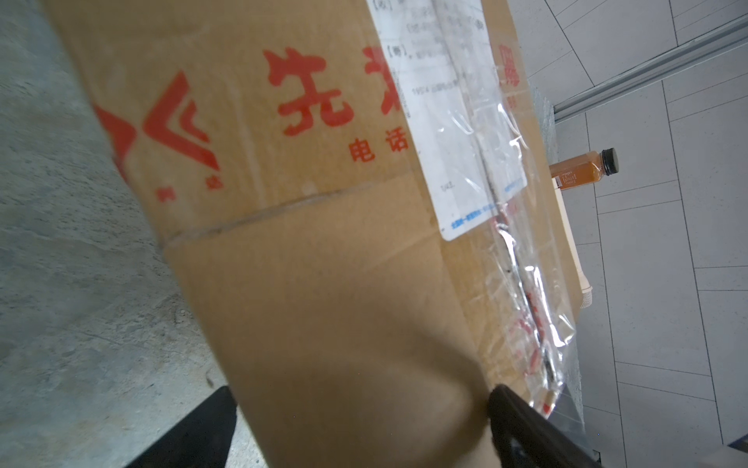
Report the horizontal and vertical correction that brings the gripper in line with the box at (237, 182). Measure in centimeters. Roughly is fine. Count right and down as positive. -3, -7
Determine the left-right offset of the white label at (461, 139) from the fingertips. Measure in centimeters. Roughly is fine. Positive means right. 4
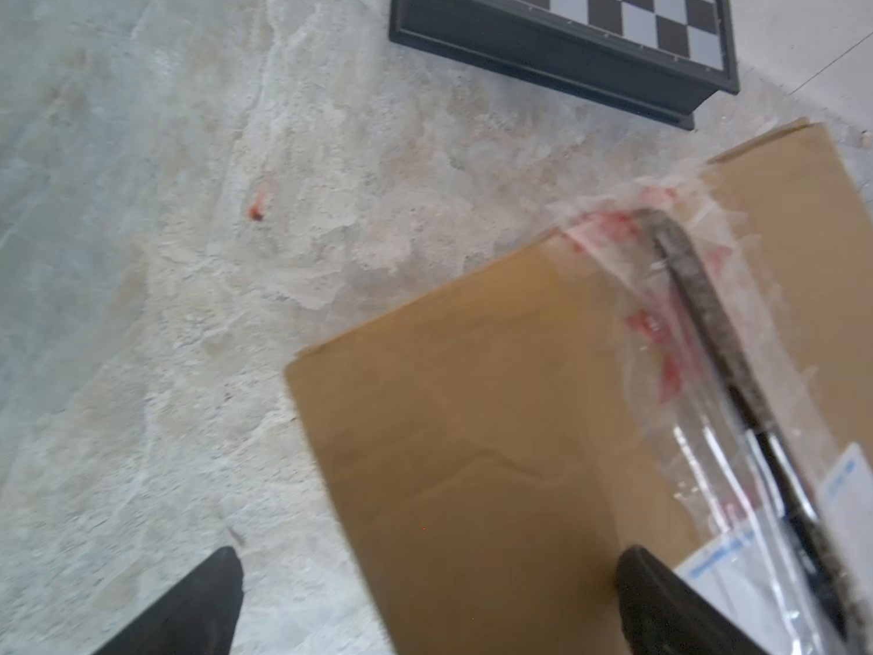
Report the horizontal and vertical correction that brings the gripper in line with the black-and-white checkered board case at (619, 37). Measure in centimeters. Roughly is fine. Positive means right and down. 13, -14
